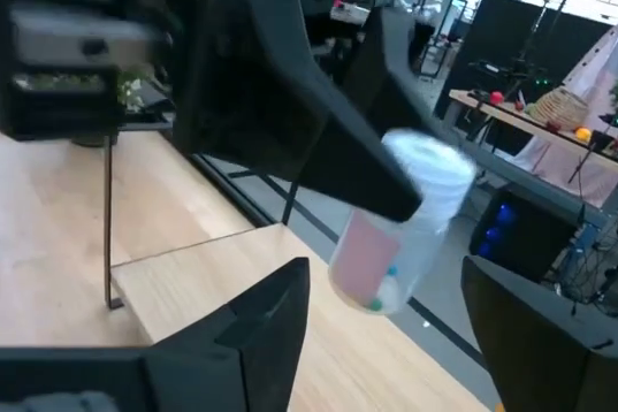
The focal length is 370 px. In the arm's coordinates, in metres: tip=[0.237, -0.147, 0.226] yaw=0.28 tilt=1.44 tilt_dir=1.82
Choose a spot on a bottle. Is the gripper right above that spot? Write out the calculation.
Bottle: pixel (387, 250)
Spot straight below the gripper: below the picture
Error right in the picture ≈ 0.001 m
Error up in the picture ≈ 0.009 m
Picture right, in the arm's axes = (cos(yaw), sin(yaw)) = (cos(0.28), sin(0.28)) = (0.961, 0.276)
Picture up, in the arm's axes = (-sin(yaw), cos(yaw)) = (-0.276, 0.961)
Move = error right × picture right + error up × picture up = 0.001 × (0.961, 0.276) + 0.009 × (-0.276, 0.961) = (-0.002, 0.009) m
New position = tip + move = (0.237, -0.147) + (-0.002, 0.009) = (0.235, -0.138) m
Length of the move = √((-0.002)² + 0.009²) = 0.009 m
Lined up (within 0.02 m)? 0.009 < 0.02, so yes
